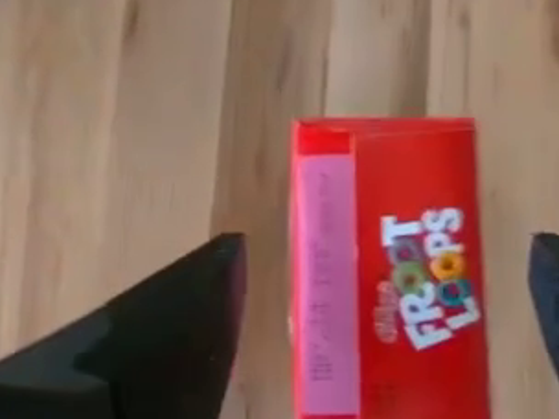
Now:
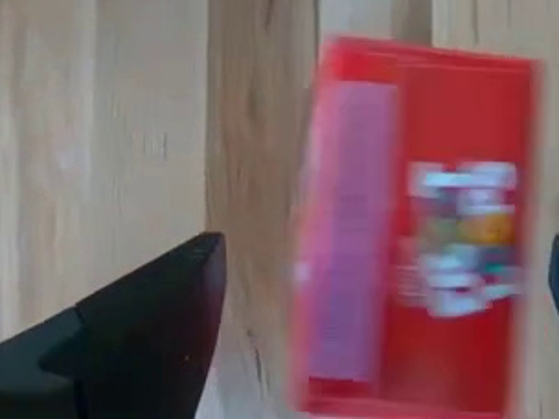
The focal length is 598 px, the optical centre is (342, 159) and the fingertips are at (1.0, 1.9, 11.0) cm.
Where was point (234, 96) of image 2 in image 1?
[242, 155]
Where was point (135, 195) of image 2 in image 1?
[140, 241]
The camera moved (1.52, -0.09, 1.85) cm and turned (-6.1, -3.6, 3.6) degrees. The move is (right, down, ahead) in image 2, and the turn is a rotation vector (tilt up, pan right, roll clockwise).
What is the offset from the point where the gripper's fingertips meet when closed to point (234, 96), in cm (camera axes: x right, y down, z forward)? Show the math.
Match in image 1: (242, 155)
Lens distortion: small
Corrected for the turn = (242, 155) rotated by (6.1, 3.6, -3.6) degrees = (278, 96)
Parallax in x = 278 - 234 = 44 px
Pixels from centre = 278 - 342 = -64 px
Depth = (focal length * move right - pixels from centre * move ahead) / parallax = (598 * 1.52 - (-64) * 1.85) / 44 = (908.96 - (-118.4)) / 44 = 1027.36 / 44 = 23.3 cm
Right of the camera = (x - centre x) * depth / focal length = (234 - 342) * 23.3 / 598 = -4.2 cm
Down from the camera = (y - centre y) * depth / focal length = (96 - 159) * 23.3 / 598 = -2.5 cm
From the fingertips = (right, down, depth) - fingertips = (-4.2, -2.5, 23.3) - (1.0, 1.9, 11.0) = (-5.2, -4.4, 12.3) cm
Would closing now pinch that exact spot? no
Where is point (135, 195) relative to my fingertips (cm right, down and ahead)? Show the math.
Match in image 1: (140, 241)
Lens distortion: small
Corrected for the turn = (140, 241) rotated by (6.1, 3.6, -3.6) degrees = (186, 187)
Parallax in x = 186 - 135 = 51 px
Pixels from centre = 186 - 342 = -156 px
Depth = (focal length * move right - pixels from centre * move ahead) / parallax = (598 * 1.52 - (-156) * 1.85) / 51 = (908.96 - (-288.6)) / 51 = 1197.56 / 51 = 23.5 cm
Right of the camera = (x - centre x) * depth / focal length = (135 - 342) * 23.5 / 598 = -8.1 cm
Down from the camera = (y - centre y) * depth / focal length = (195 - 159) * 23.5 / 598 = 1.4 cm
From the fingertips = (right, down, depth) - fingertips = (-8.1, 1.4, 23.5) - (1.0, 1.9, 11.0) = (-9.1, -0.5, 12.5) cm
Would closing now pinch that exact spot? no
